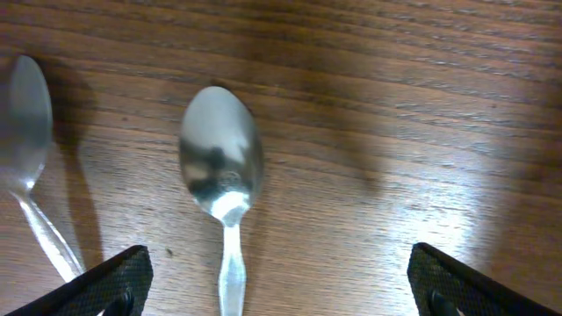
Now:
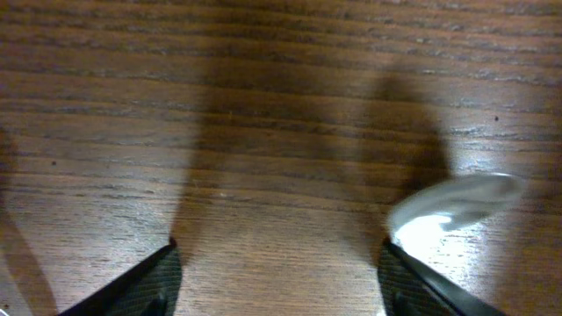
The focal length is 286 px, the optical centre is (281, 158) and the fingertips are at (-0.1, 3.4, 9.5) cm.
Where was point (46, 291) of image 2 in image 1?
[97, 234]
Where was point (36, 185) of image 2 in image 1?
[106, 137]
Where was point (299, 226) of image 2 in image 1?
[321, 189]
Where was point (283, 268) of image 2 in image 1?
[303, 227]
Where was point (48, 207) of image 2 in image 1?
[112, 157]
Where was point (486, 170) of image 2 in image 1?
[483, 151]
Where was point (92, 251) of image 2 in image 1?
[141, 200]
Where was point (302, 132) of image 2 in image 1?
[333, 106]
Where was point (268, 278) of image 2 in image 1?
[289, 236]
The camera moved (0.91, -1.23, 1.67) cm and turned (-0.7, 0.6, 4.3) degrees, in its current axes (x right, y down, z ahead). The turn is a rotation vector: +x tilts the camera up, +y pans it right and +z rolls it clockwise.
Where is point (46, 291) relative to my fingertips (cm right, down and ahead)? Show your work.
Same point in image 1: (97, 234)
Lens distortion: small
Without the rotation = (97, 234) rotated by (0.7, -0.6, -4.3) degrees = (100, 244)
Disparity in x = 100 - 46 = 54 px
Pixels from centre = 100 - 281 = -181 px
Depth = (focal length * move right - pixels from centre * move ahead) / disparity = (286 * 0.91 - (-181) * 1.67) / 54 = (260.26 - (-302.27)) / 54 = 562.53 / 54 = 10.4 cm
Right of the camera ≈ -8.7 cm
Down from the camera ≈ 4.9 cm
From the fingertips = (right, down, depth) - fingertips = (-8.7, 4.9, 10.4) - (-0.1, 3.4, 9.5) = (-8.6, 1.5, 0.9) cm
Is that point where the fingertips would close? no
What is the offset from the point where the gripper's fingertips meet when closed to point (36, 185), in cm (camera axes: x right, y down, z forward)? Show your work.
Same point in image 1: (106, 137)
Lens distortion: small
Without the rotation = (106, 137) rotated by (0.7, -0.6, -4.3) degrees = (101, 147)
Disparity in x = 101 - 36 = 65 px
Pixels from centre = 101 - 281 = -180 px
Depth = (focal length * move right - pixels from centre * move ahead) / disparity = (286 * 0.91 - (-180) * 1.67) / 65 = (260.26 - (-300.6)) / 65 = 560.86 / 65 = 8.6 cm
Right of the camera = (x - centre x) * depth / focal length = (36 - 281) * 8.6 / 286 = -7.4 cm
Down from the camera = (y - centre y) * depth / focal length = (185 - 158) * 8.6 / 286 = 0.8 cm
From the fingertips = (right, down, depth) - fingertips = (-7.4, 0.8, 8.6) - (-0.1, 3.4, 9.5) = (-7.3, -2.6, -0.9) cm
Is that point where the fingertips would close? no
